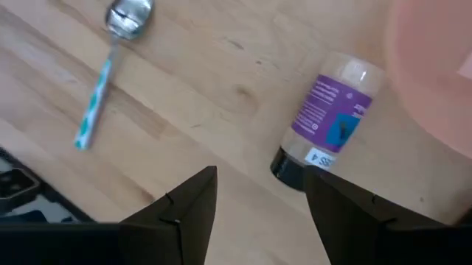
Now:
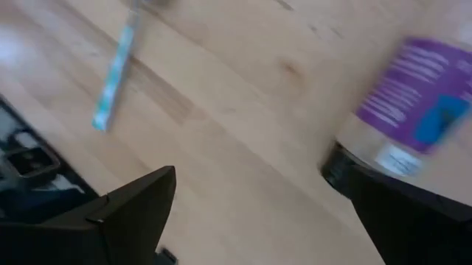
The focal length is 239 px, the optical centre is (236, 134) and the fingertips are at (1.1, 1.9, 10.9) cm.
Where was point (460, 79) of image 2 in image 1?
[349, 104]
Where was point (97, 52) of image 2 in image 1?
[75, 79]
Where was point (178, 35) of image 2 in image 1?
[153, 67]
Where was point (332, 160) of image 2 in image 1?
[279, 160]
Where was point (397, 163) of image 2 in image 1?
[319, 159]
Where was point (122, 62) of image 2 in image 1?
[102, 89]
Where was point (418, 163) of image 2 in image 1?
[332, 158]
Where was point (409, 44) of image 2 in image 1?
[319, 80]
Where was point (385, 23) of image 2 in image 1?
[307, 60]
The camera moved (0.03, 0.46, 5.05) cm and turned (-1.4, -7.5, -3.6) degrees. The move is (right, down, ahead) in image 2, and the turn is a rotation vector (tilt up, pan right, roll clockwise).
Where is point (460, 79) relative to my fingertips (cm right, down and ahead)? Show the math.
Match in image 1: (349, 104)
Lens distortion: small
Corrected for the turn = (349, 104) rotated by (1.4, 7.5, 3.6) degrees = (393, 104)
Parallax in x = 393 − 460 = -67 px
Pixels from centre = 393 − 236 = 157 px
Depth = (focal length × move right − pixels from centre × move ahead) / parallax = (239 × 0.03 − 157 × 5.05) / (-67) = (7.17 − 792.85) / (-67) = -785.68 / (-67) = 11.7 cm
Right of the camera = (x − centre x) × depth / focal length = (460 − 236) × 11.7 / 239 = 11.0 cm
Down from the camera = (y − centre y) × depth / focal length = (79 − 134) × 11.7 / 239 = -2.7 cm
Offset = (right, down, depth) − fingertips = (11.0, -2.7, 11.7) − (1.1, 1.9, 10.9) = (9.9, -4.6, 0.8) cm
Between the fingers? no
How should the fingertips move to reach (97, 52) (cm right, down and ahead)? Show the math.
Match in image 1: (75, 79)
Lens distortion: small
Corrected for the turn = (75, 79) rotated by (1.4, 7.5, 3.6) degrees = (120, 69)
Parallax in x = 120 − 97 = 23 px
Pixels from centre = 120 − 236 = -116 px
Depth = (focal length × move right − pixels from centre × move ahead) / parallax = (239 × 0.03 − (-116) × 5.05) / 23 = (7.17 − (-585.8)) / 23 = 592.97 / 23 = 25.8 cm
Right of the camera ≈ -15.2 cm
Down from the camera ≈ -9.0 cm
Offset = (right, down, depth) − fingertips = (-15.2, -9.0, 25.8) − (1.1, 1.9, 10.9) = (-16.3, -10.9, 14.9) cm
Between the fingers? no
